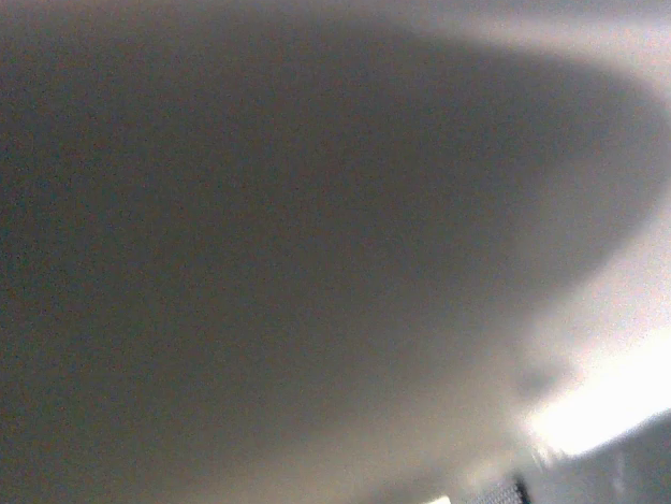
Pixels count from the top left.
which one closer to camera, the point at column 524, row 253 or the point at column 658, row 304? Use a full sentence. Between the point at column 524, row 253 and the point at column 658, row 304, the one more in the foreground is the point at column 524, row 253.
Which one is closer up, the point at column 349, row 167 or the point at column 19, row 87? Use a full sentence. Of the point at column 19, row 87 and the point at column 349, row 167, the one nearer the lens is the point at column 19, row 87.
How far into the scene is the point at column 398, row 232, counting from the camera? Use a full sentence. The camera sees the point at column 398, row 232 at a depth of 18.4 cm.
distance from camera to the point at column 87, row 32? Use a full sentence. The range from the camera to the point at column 87, row 32 is 12.4 cm.
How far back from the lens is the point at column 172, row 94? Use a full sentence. Measured from the camera, the point at column 172, row 94 is 13.6 cm away.
